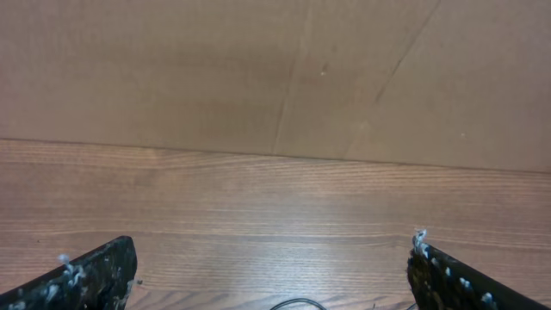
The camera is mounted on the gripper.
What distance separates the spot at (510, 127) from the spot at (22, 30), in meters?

Estimated: 0.755 m.

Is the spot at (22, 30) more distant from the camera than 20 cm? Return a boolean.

true

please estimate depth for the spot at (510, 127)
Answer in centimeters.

Roughly 49.7 cm from the viewpoint.

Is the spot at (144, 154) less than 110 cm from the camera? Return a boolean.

true

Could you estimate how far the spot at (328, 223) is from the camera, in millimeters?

Roughly 516 mm from the viewpoint.

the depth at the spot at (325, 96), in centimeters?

Approximately 43.2 cm.

